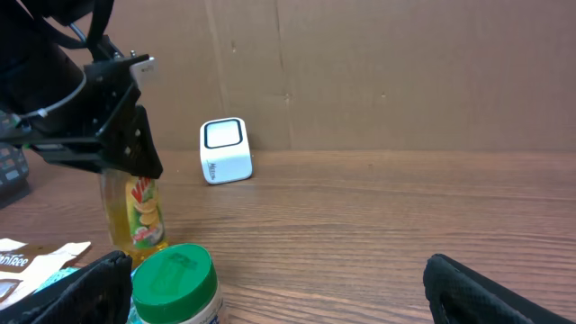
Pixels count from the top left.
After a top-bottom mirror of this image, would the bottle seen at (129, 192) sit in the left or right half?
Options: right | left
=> left
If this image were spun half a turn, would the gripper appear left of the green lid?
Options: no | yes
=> yes
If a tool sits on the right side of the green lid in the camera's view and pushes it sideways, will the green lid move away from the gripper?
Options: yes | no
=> yes
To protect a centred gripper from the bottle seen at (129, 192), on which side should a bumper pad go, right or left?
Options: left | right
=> left
